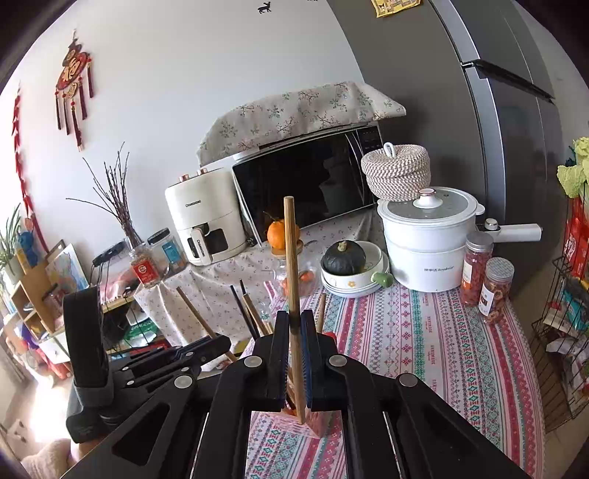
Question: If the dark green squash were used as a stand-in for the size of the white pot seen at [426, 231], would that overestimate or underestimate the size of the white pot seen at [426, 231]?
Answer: underestimate

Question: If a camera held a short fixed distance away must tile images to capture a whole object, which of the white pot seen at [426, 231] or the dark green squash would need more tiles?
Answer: the white pot

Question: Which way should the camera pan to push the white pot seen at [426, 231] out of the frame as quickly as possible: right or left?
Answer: left

